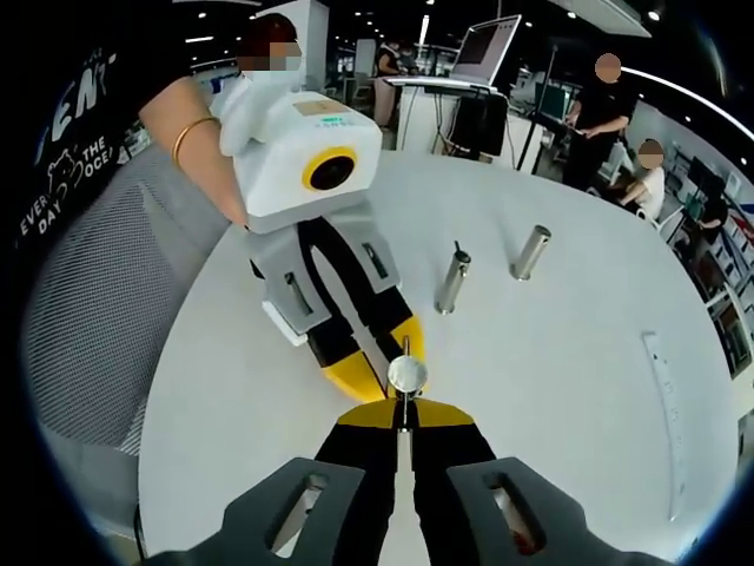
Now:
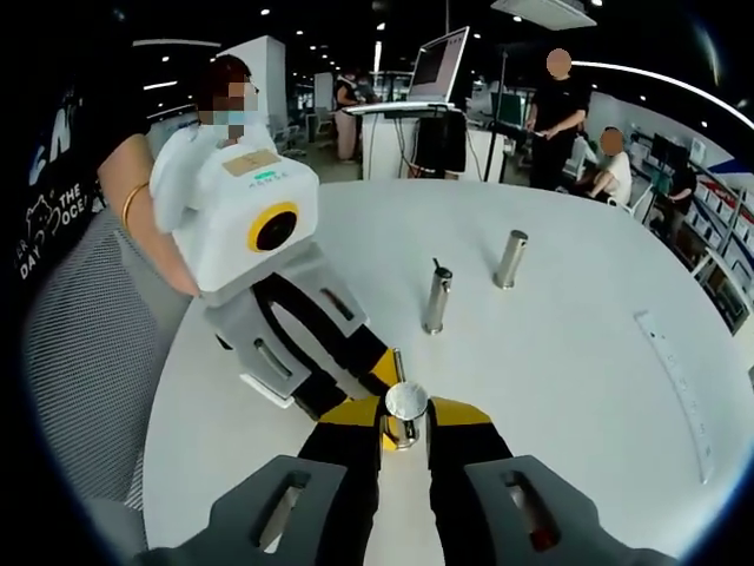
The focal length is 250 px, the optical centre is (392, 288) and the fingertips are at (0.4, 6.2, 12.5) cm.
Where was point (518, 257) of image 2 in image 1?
[538, 253]
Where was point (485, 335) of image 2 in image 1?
[495, 324]
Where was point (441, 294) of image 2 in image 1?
[457, 277]
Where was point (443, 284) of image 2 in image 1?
[460, 268]
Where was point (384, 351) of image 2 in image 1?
[408, 317]
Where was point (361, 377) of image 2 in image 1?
[378, 338]
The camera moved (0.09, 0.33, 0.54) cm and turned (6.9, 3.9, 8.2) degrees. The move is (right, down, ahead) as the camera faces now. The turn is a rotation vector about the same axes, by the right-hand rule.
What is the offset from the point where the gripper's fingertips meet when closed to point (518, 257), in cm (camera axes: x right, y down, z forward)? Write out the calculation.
Same point in image 1: (538, 253)
Lens distortion: too large to triangulate
Depth by eye ≈ 23.2 cm
Right of the camera ≈ 12.9 cm
Down from the camera ≈ -3.2 cm
Offset = (right, down, depth) − fingertips = (12.9, -3.2, 23.2) − (0.4, 6.2, 12.5) = (12.5, -9.4, 10.7) cm
Between the fingers? no
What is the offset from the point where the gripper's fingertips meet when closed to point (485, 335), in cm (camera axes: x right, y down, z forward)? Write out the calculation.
Same point in image 1: (495, 324)
Lens distortion: small
With the camera's turn undone = (495, 324) rotated by (-6.9, -3.9, -8.2) degrees = (484, 340)
Disparity in y = 340 − 335 = 5 px, too small to triangulate
Depth by eye ≈ 21.1 cm
Right of the camera ≈ 8.4 cm
Down from the camera ≈ 4.2 cm
Offset = (right, down, depth) − fingertips = (8.4, 4.2, 21.1) − (0.4, 6.2, 12.5) = (8.0, -2.0, 8.6) cm
Between the fingers? no
